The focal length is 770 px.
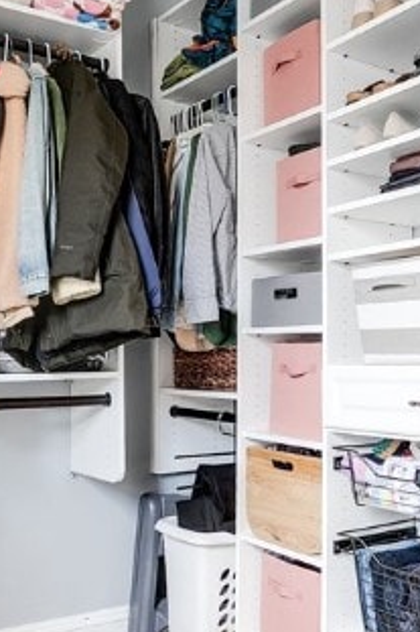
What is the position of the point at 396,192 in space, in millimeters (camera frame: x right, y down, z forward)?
(422, -281, 1771)

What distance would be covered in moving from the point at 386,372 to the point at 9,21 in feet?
4.59

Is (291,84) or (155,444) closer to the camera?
(291,84)

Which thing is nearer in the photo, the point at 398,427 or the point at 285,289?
the point at 398,427

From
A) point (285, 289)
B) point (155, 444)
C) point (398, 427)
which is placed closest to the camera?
point (398, 427)

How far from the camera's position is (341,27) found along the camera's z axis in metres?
1.96

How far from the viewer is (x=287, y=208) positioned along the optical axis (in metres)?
2.18

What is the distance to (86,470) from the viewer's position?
2.35 m

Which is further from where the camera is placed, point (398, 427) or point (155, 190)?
point (155, 190)

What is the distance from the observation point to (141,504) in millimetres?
2491

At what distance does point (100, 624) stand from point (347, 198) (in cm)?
153

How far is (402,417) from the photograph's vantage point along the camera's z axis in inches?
66.7

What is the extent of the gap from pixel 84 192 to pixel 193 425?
103cm

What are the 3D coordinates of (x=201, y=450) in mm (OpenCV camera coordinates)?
(-31, 465, 2659)

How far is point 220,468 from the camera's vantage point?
238 cm

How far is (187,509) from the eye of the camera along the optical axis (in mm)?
2273

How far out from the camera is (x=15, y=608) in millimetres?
2290

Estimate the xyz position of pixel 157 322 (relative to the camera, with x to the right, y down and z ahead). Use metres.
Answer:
(-0.15, 0.02, 2.15)

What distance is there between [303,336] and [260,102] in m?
0.70

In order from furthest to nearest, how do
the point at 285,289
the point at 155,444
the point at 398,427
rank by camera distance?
the point at 155,444 → the point at 285,289 → the point at 398,427

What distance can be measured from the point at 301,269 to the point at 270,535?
784 mm

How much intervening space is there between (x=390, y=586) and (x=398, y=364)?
0.52m

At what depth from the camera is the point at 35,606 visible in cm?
233
